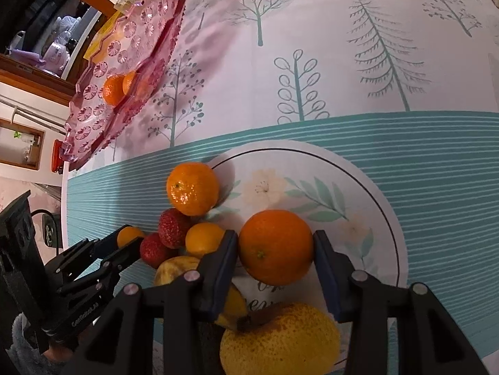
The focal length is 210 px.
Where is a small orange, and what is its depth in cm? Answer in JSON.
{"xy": [192, 184], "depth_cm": 13.7}
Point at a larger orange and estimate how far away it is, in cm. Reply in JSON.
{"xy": [274, 245], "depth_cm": 10.2}
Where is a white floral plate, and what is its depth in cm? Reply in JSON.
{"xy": [301, 178], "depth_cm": 14.5}
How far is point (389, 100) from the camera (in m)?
0.13
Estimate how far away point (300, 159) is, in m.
0.15
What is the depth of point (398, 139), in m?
0.13
